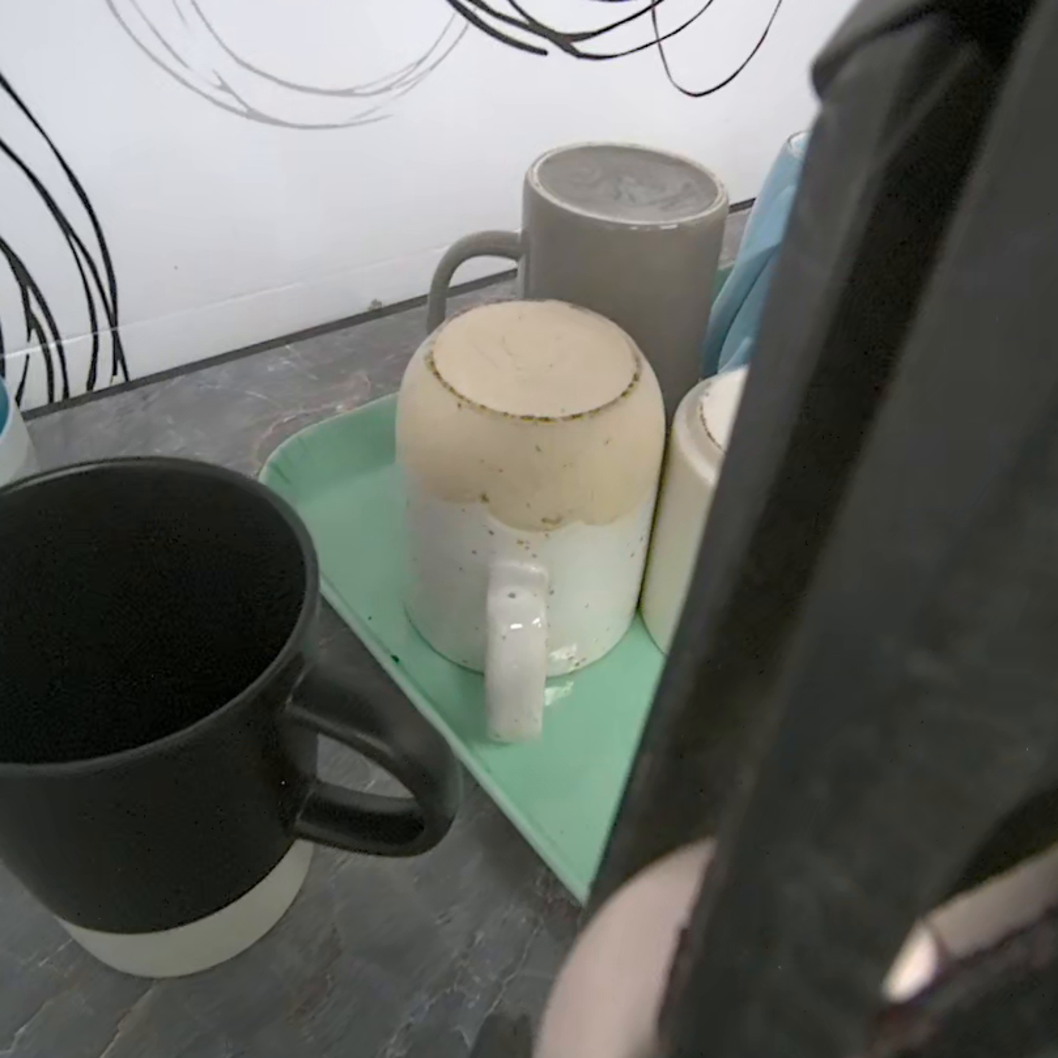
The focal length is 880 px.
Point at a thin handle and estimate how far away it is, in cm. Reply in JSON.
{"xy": [356, 710], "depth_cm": 19.2}
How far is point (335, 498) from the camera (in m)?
0.368
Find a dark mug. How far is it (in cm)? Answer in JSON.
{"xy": [16, 650], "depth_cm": 21.7}
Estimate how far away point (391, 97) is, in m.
0.467
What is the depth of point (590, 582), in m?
0.281
